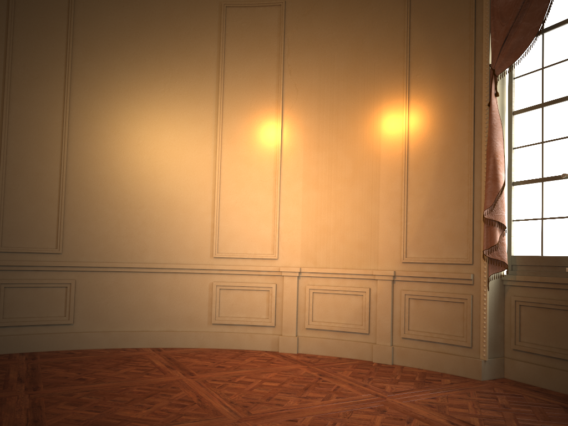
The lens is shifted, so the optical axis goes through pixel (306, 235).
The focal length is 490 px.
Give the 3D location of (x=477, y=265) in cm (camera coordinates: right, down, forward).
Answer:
(146, 26, 422)

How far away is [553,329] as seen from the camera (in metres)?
3.89

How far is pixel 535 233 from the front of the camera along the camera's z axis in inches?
160

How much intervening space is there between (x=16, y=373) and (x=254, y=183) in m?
2.79

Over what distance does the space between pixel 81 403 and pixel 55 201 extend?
2.51 meters

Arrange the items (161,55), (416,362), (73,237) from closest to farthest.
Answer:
(416,362) → (73,237) → (161,55)

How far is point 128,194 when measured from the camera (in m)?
5.22

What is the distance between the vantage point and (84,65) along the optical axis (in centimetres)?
512

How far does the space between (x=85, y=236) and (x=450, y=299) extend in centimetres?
366

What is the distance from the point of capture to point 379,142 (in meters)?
4.90

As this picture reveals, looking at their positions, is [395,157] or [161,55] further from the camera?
[161,55]

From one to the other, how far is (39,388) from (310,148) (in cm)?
328

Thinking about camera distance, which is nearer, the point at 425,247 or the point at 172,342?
the point at 425,247

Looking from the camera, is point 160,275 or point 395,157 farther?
point 160,275

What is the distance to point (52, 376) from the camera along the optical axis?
389 cm

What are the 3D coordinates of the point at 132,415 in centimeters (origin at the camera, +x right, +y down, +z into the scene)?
(-106, 109, 299)

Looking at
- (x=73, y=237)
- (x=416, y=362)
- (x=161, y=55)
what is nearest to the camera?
(x=416, y=362)

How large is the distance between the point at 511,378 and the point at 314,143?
292 cm

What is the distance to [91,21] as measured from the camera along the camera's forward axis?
516 cm

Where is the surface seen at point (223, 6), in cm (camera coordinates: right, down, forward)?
(-92, -253, 542)

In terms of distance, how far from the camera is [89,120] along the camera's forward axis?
5120mm

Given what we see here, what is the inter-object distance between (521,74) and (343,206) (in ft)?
6.57

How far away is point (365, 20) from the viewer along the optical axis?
5051 millimetres
